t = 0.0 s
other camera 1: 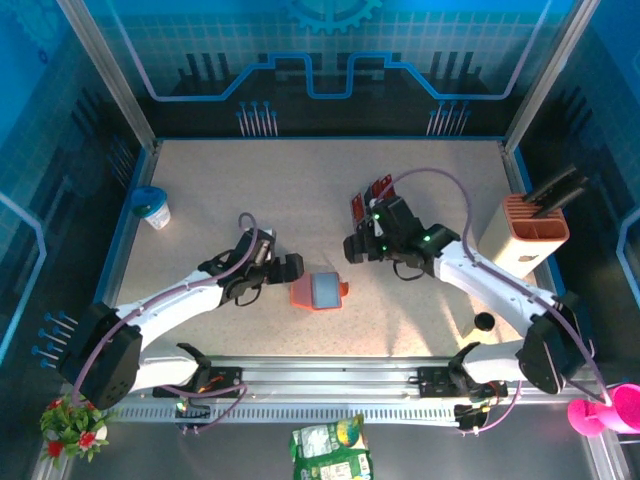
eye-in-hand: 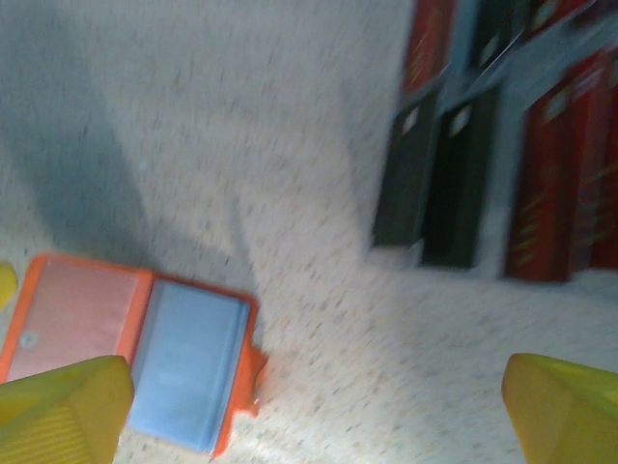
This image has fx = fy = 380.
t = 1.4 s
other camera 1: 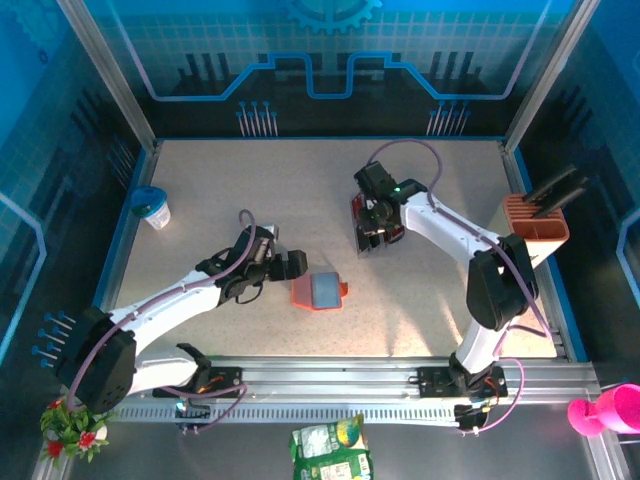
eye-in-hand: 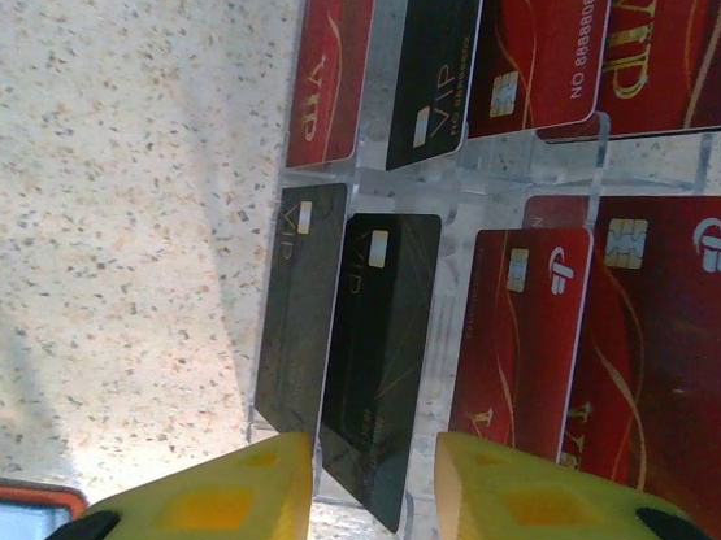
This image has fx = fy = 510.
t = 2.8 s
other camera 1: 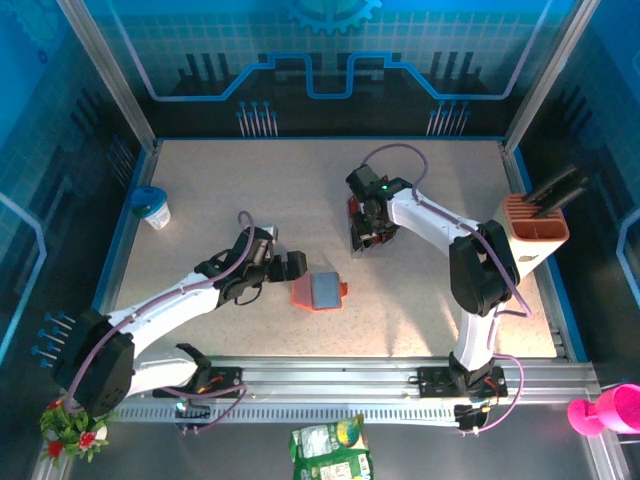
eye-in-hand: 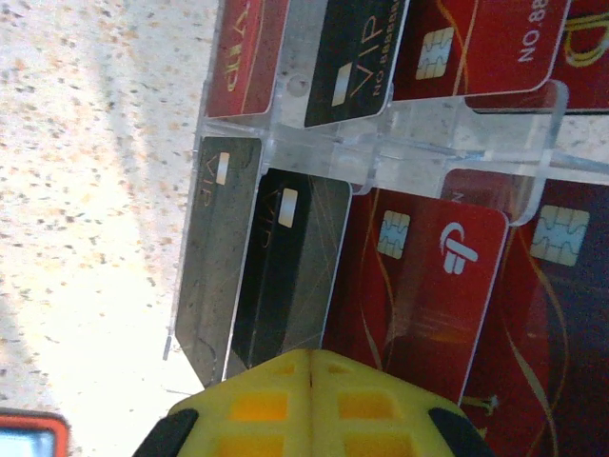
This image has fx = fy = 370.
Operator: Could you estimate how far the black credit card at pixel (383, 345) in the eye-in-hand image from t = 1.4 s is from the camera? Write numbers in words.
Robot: Six inches
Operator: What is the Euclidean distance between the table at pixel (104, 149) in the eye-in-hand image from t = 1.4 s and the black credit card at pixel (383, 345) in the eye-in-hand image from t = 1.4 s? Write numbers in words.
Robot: Five inches
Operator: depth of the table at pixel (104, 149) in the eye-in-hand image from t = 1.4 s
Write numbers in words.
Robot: Eight inches
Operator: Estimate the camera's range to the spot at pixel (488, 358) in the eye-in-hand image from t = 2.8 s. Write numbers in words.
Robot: Three inches
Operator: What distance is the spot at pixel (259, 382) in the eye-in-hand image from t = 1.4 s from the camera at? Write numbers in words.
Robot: Eight inches
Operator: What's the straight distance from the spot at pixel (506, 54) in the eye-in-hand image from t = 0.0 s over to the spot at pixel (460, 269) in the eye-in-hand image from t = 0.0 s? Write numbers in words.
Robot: Four inches
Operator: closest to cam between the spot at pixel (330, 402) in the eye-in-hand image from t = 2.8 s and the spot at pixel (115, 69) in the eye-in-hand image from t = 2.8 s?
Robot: The spot at pixel (330, 402) in the eye-in-hand image from t = 2.8 s
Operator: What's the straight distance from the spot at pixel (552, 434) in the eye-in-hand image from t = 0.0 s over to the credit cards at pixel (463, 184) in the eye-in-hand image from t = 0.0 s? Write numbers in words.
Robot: Five inches
